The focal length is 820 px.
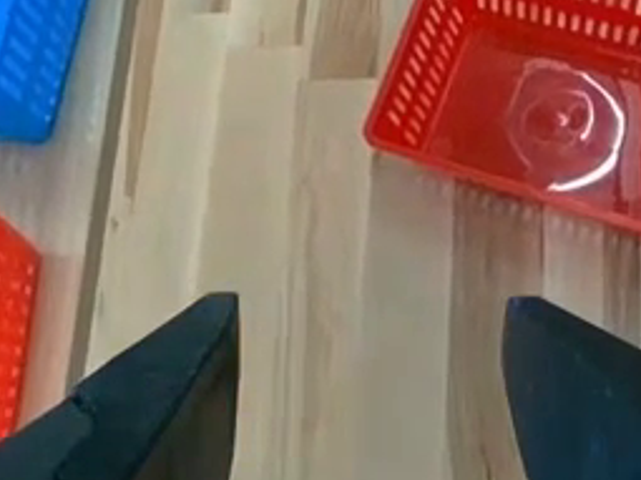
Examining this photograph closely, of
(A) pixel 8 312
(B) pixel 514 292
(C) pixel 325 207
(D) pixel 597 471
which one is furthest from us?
(C) pixel 325 207

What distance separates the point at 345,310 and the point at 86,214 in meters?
0.162

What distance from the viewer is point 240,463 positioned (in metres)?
0.417

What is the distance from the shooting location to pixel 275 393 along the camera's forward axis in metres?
0.420

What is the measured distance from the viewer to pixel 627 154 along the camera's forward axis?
40.3 cm

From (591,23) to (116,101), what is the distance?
0.240 m

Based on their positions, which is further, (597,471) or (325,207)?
(325,207)

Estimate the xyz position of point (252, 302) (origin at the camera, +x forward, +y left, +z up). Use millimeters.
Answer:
(435, 36, -33)

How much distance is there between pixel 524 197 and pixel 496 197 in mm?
16

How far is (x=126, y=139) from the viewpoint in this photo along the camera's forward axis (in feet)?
1.564

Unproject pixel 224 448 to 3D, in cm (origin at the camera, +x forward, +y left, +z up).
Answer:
(9.5, 1.1, -2.4)

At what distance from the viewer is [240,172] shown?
45.4 cm

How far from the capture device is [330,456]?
40.7 cm

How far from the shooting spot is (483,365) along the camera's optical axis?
1.306ft

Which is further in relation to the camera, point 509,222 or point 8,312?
point 509,222

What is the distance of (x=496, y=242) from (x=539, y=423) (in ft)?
1.054

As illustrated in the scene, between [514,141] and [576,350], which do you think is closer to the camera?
[576,350]

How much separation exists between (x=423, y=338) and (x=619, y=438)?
0.333 m

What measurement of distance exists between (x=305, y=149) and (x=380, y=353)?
0.389 feet

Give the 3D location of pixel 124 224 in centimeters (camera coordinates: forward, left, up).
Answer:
(46.4, 11.2, 0.9)

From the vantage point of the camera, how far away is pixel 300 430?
41.3 cm

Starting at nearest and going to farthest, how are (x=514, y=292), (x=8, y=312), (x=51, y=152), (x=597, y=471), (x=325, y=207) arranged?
1. (x=597, y=471)
2. (x=8, y=312)
3. (x=51, y=152)
4. (x=514, y=292)
5. (x=325, y=207)

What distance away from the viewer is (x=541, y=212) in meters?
0.408
